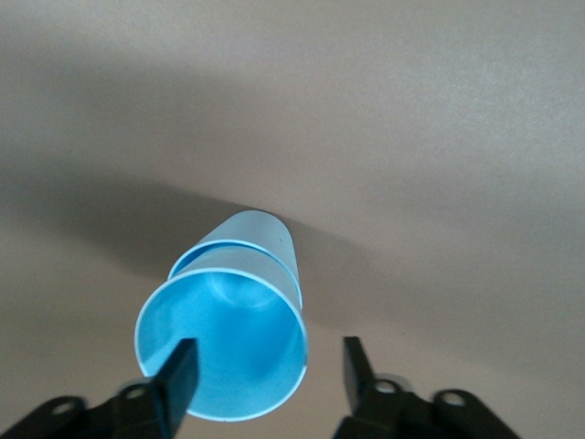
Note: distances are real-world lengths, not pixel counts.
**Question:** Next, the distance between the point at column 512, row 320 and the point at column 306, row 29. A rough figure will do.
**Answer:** Just about 266 mm.

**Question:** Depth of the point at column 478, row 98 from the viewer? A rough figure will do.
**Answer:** Roughly 226 mm from the viewpoint.

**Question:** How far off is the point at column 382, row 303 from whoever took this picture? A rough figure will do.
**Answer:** About 281 mm from the camera.

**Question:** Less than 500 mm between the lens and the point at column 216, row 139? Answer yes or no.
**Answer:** yes

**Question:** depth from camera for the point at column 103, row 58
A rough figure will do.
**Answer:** Depth: 227 mm.

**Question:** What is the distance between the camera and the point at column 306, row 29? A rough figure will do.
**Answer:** Depth: 217 mm.

